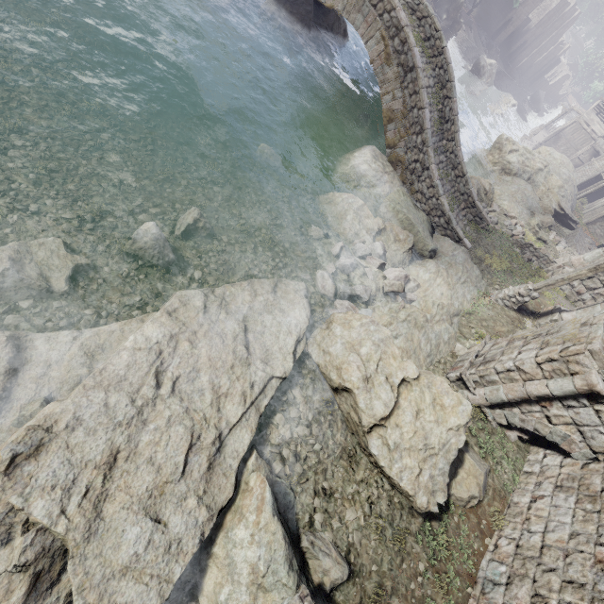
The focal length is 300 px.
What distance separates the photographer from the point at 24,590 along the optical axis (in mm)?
3605

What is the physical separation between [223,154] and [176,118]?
1.85 meters

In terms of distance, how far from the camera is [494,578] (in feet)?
19.8

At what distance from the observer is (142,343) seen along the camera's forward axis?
5660 millimetres

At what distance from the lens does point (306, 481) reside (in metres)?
6.17

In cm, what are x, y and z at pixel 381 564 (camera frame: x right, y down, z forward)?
(154, 507, 582)

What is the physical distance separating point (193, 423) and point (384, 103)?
47.0ft

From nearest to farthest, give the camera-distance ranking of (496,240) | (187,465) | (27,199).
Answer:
(187,465)
(27,199)
(496,240)

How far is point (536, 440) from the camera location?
8594 millimetres

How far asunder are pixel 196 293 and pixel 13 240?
3771 millimetres

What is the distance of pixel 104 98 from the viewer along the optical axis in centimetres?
909

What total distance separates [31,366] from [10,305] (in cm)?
150

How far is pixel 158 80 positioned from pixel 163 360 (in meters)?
10.3

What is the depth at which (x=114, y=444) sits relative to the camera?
467cm

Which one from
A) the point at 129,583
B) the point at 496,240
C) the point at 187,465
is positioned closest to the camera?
the point at 129,583

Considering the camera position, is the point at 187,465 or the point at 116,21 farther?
the point at 116,21

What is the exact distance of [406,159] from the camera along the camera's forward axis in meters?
13.6

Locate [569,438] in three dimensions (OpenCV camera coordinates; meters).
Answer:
(6.52, 3.32, 7.36)

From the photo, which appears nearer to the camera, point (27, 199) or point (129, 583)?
point (129, 583)

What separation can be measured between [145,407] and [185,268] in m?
3.73

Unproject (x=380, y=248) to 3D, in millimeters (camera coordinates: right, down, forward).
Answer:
(2917, -1974, 11180)

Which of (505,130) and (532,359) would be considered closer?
(532,359)

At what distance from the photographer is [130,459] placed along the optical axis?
4.71m
